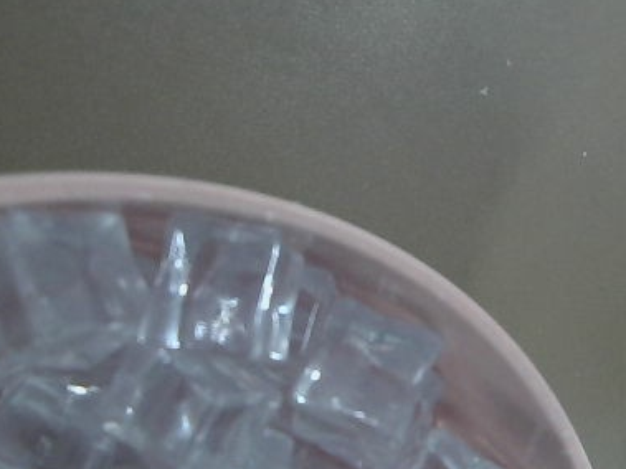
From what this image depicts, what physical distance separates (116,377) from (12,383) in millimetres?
17

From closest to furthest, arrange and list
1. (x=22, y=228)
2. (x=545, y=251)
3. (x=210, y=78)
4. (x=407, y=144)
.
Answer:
1. (x=22, y=228)
2. (x=210, y=78)
3. (x=407, y=144)
4. (x=545, y=251)

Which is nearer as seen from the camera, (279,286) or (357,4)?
(279,286)

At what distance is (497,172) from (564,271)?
45mm

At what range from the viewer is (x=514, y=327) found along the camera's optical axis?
0.838 feet

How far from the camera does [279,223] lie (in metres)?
0.137

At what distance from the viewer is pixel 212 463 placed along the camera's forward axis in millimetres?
150

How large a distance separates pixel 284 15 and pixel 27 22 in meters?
0.067

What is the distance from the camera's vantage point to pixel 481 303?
25.0cm

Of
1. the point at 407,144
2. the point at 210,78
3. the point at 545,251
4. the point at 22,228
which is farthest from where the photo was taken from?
the point at 545,251

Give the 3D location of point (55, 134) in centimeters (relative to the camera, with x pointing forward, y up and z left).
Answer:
(19.8, 2.5, 6.4)

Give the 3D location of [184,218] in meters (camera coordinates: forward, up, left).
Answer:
(0.134, 0.003, 0.022)

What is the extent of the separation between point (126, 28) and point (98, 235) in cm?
8.9

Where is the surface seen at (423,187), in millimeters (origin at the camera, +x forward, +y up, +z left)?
(237, 15, -35)

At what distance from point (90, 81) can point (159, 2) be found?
0.091 ft

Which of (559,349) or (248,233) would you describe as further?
(559,349)

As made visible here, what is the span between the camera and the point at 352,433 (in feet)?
0.511

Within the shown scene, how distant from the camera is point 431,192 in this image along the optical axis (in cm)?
23.9

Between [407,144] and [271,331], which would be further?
[407,144]

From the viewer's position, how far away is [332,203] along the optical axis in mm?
227

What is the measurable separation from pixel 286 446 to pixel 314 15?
12.3cm

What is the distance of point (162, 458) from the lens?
0.483 ft

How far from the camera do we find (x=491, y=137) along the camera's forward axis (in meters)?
0.244
